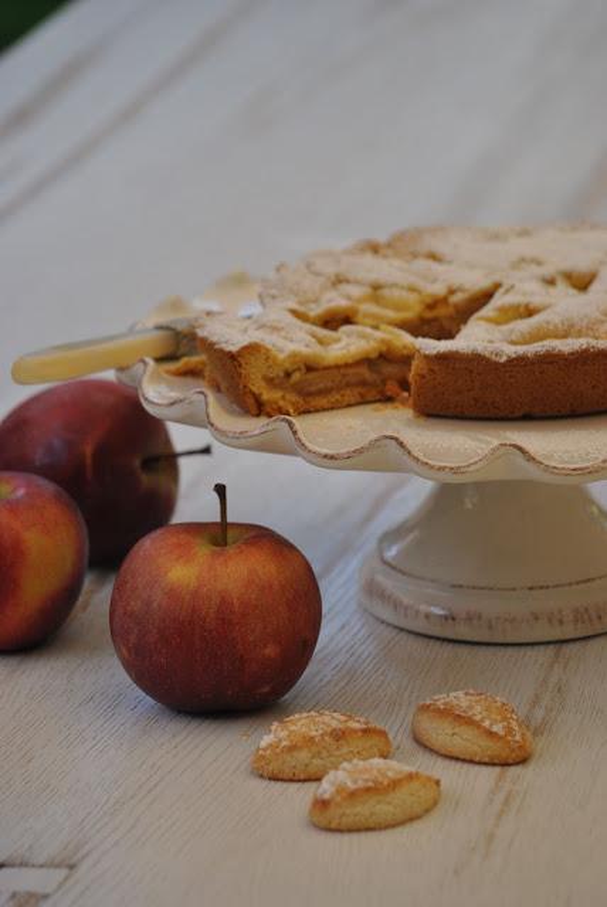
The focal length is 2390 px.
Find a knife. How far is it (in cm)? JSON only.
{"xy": [139, 337], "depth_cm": 101.1}
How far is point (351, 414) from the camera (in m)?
0.950
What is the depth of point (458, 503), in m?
0.996
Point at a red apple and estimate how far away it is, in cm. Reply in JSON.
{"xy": [214, 617], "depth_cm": 86.9}
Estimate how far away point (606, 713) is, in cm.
88.5
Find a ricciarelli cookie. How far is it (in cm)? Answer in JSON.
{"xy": [316, 744], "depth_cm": 83.9}
